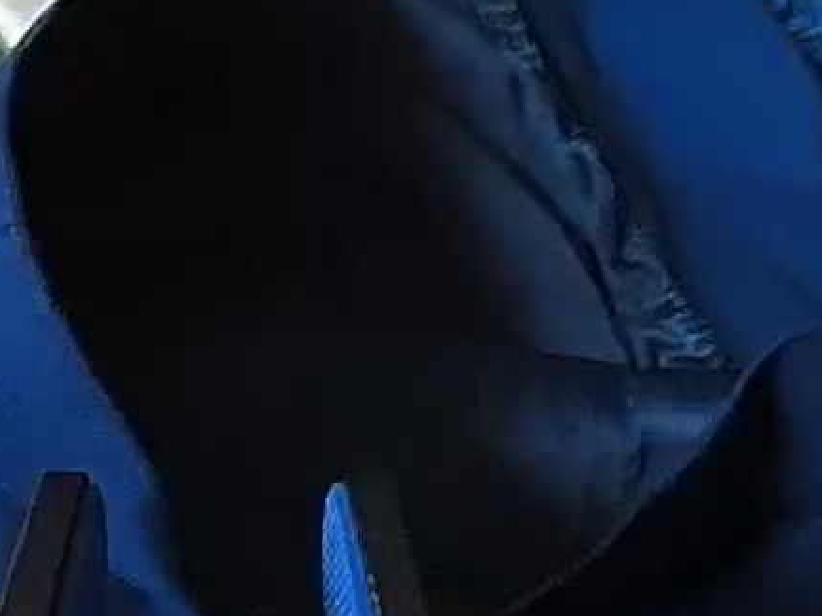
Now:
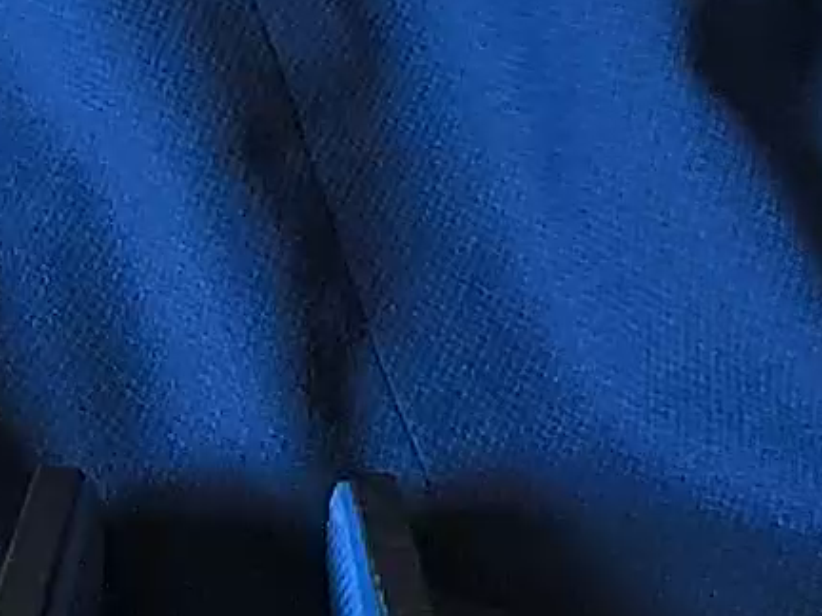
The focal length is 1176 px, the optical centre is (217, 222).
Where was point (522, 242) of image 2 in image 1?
[650, 445]
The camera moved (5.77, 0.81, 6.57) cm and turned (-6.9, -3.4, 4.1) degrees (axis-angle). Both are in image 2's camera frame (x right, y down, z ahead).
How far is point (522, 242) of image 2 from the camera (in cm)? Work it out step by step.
Match in image 1: (650, 445)
Lens distortion: too large to triangulate
Depth by eye ≈ 13.6 cm
